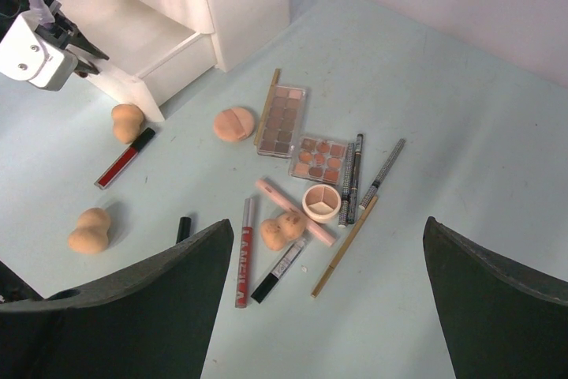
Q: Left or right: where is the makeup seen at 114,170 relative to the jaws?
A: Pretty sure it's left.
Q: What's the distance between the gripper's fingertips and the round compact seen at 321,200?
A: Estimated at 28.5 cm.
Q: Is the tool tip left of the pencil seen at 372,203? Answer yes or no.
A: yes
